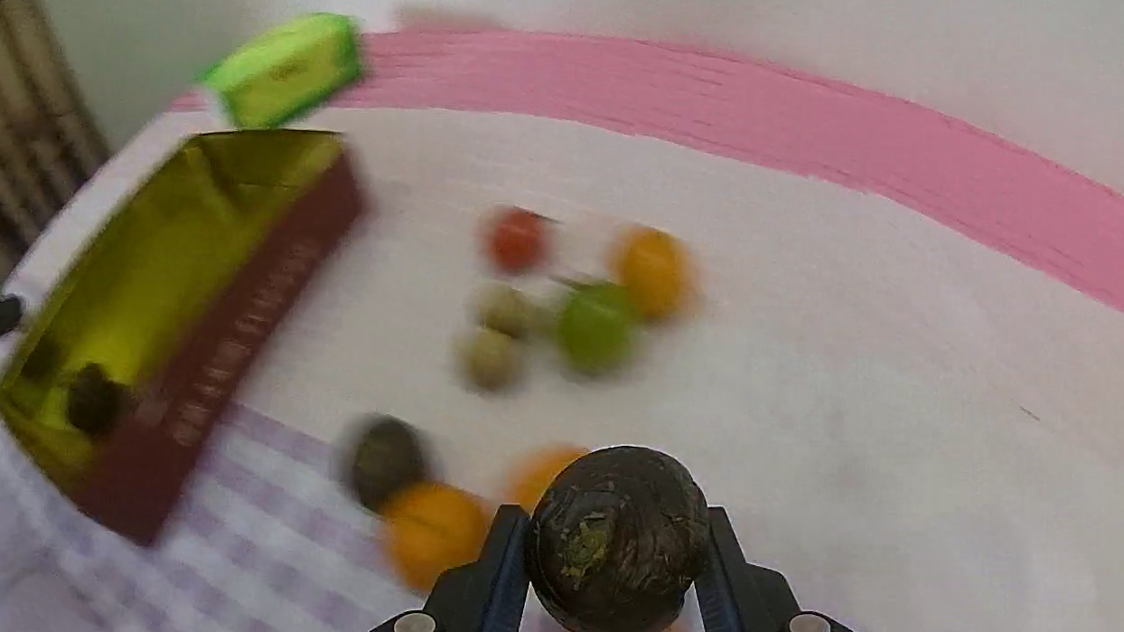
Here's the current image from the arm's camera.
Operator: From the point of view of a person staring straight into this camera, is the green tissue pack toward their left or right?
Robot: right
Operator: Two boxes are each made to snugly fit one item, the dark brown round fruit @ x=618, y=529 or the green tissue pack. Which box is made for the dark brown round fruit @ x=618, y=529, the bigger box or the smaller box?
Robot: the smaller box
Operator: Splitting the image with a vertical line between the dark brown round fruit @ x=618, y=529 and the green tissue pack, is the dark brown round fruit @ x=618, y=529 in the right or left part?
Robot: right
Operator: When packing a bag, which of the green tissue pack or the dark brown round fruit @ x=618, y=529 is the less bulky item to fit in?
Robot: the dark brown round fruit
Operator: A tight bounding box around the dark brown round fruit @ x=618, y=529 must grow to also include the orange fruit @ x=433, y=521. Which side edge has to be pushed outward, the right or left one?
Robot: left
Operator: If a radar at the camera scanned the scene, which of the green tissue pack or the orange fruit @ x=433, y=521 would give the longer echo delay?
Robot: the green tissue pack
